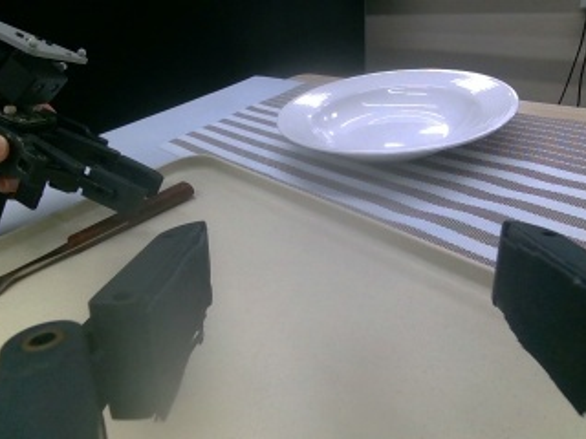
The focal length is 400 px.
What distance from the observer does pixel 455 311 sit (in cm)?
19.2

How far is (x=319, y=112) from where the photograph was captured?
0.40m

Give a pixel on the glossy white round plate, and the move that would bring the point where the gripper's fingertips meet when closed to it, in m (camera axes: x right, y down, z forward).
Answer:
(400,110), offset (0.096, -0.119, 0.294)

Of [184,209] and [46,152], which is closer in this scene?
[46,152]

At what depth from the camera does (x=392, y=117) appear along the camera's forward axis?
394 mm

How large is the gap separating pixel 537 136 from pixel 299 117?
213mm

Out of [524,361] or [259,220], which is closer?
[524,361]

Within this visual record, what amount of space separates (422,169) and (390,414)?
211 mm

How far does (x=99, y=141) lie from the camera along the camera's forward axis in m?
0.33

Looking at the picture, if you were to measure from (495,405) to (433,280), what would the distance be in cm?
7.2

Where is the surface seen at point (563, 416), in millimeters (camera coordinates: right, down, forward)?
(101, 74, 143)

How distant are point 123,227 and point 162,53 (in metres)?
0.66

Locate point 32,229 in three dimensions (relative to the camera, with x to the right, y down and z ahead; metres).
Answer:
(-0.200, 0.008, 0.317)

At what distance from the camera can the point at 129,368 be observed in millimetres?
69

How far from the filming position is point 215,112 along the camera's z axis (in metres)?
0.53

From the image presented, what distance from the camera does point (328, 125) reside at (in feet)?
1.29

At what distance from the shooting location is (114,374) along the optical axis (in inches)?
2.72

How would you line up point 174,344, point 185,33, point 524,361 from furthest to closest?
point 185,33 > point 524,361 > point 174,344
